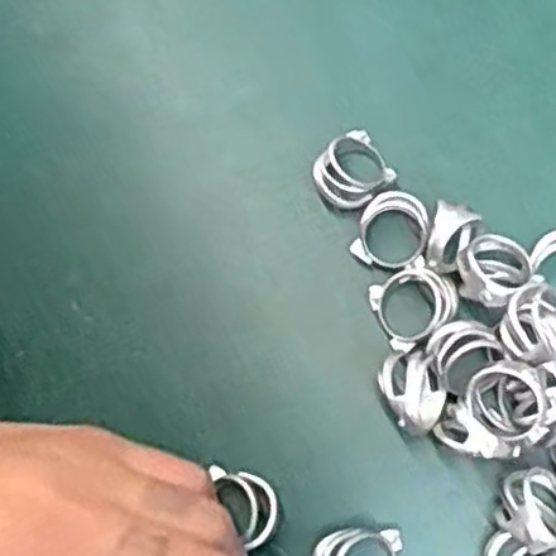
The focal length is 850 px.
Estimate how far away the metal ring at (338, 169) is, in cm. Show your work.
Edges: (318, 194), (379, 151)
Physical size ≈ 2.5 cm
Size in pixels = √((379 − 318)² + (194 − 151)²) = 75 px
Distance = focal length × physical size ÷ size in pixels = 850 × 2.5 ÷ 75 = 28.3 cm
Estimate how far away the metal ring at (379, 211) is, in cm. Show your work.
Edges: (407, 192), (380, 270)
Physical size ≈ 2.6 cm
Size in pixels = √((407 − 380)² + (270 − 192)²) = 83 px
Distance = focal length × physical size ÷ size in pixels = 850 × 2.6 ÷ 83 = 26.6 cm
